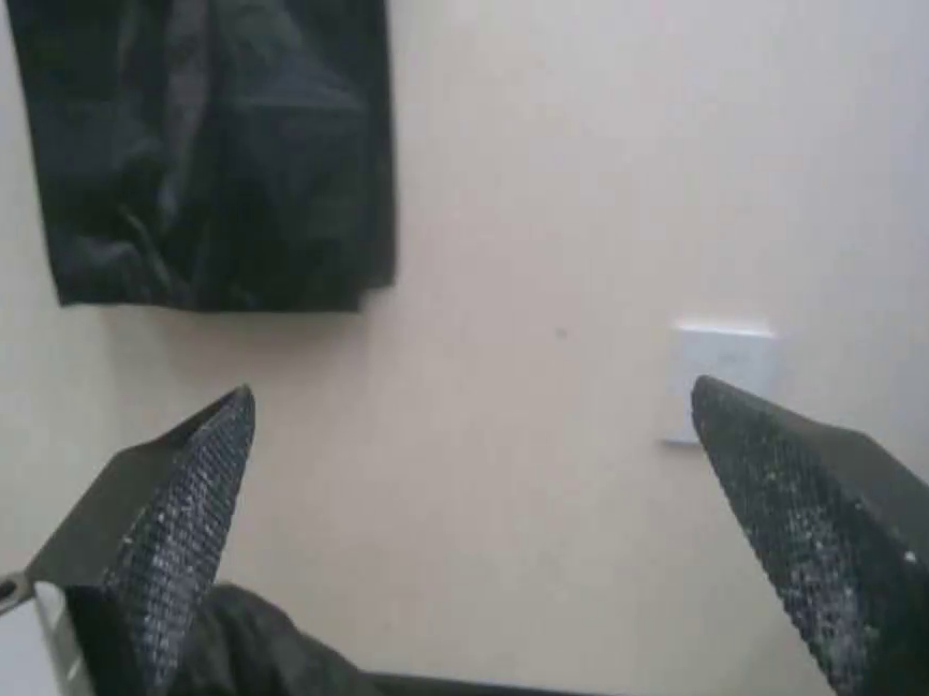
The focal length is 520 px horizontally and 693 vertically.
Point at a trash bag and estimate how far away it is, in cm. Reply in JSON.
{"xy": [212, 148], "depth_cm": 43.7}
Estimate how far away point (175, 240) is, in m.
0.459
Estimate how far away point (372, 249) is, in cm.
49.2
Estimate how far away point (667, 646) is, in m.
0.603
